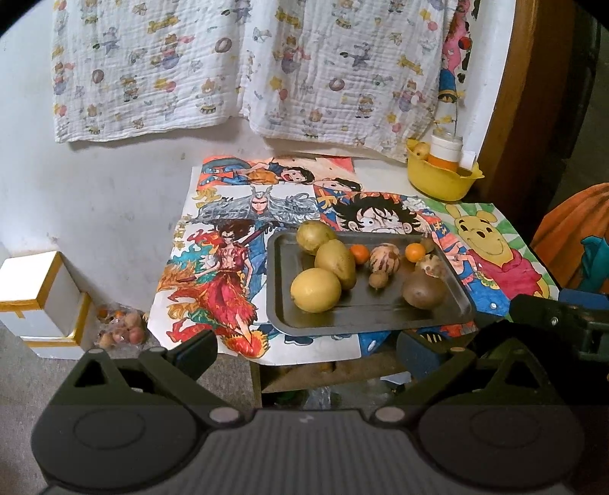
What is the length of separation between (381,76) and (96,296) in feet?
4.037

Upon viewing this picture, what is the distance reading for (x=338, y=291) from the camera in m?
0.351

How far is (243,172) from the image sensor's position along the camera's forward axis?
622mm

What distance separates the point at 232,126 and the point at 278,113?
13.1 centimetres

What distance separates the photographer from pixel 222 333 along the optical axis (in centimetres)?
31.7

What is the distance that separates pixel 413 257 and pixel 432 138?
1.157 feet

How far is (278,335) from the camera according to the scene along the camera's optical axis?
335mm

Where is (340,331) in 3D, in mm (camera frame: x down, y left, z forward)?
(83, -40, 338)

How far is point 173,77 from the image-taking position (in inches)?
18.84

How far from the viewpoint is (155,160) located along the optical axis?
24.31 inches

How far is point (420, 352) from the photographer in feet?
0.363

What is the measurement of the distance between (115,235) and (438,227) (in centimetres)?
90.2

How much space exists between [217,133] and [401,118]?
46.5 cm

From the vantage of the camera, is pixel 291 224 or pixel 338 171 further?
pixel 338 171

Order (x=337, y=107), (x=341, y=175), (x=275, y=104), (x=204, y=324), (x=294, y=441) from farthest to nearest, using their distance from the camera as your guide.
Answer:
1. (x=341, y=175)
2. (x=337, y=107)
3. (x=275, y=104)
4. (x=204, y=324)
5. (x=294, y=441)

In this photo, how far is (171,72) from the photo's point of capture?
18.47 inches

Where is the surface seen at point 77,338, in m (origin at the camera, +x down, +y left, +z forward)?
(0.273, 0.844, 0.750)

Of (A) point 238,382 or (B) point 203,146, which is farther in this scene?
(A) point 238,382

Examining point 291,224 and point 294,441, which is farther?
point 291,224

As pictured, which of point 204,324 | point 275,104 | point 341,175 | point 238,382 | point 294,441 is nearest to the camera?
point 294,441

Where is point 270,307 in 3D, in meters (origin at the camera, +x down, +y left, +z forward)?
(0.054, 0.046, 0.349)

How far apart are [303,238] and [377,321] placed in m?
0.162

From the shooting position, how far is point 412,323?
36.1 cm
